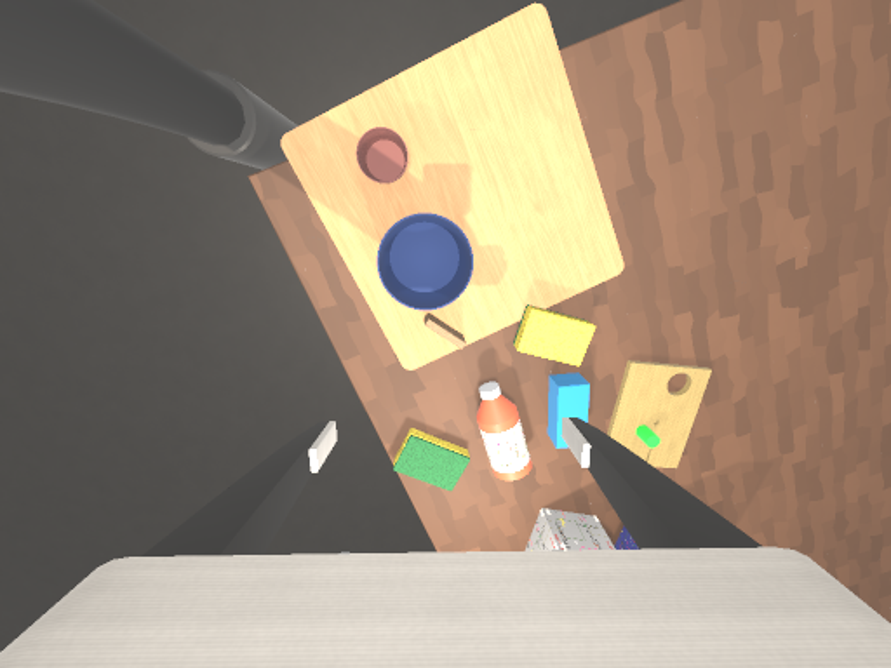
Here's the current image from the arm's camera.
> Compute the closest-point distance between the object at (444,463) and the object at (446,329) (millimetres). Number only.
163
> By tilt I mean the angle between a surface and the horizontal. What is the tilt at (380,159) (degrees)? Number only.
0
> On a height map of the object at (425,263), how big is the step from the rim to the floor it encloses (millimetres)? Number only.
59
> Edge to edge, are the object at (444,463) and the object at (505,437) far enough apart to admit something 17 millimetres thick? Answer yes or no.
Yes
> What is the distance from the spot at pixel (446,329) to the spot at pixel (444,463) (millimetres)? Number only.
226
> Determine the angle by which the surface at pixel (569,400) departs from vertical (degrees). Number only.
90
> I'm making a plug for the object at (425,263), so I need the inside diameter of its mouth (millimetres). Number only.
114
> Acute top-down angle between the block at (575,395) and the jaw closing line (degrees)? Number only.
87
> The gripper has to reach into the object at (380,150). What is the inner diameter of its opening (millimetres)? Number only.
57
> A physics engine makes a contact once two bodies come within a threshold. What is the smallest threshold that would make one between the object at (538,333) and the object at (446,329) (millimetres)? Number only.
78
